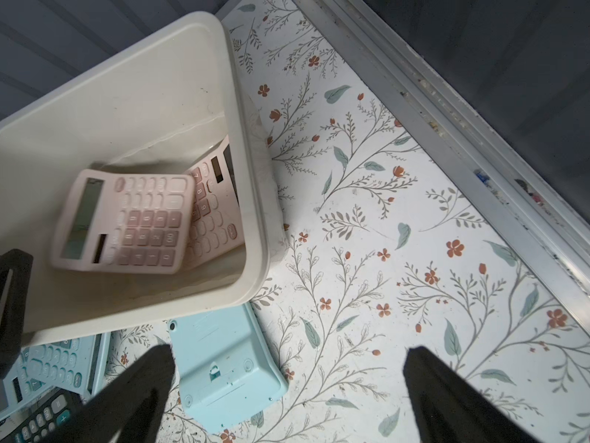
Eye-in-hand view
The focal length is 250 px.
Which side edge of the frame is the pink calculator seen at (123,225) farthest from: left or right? right
Should the gripper head left in the camera's view if it wants to get sideways closer to the pink calculator? yes
Stitching this image onto the left end of a panorama, would the storage box seen at (143,113) sit nearer the stitch line than the far edge? no
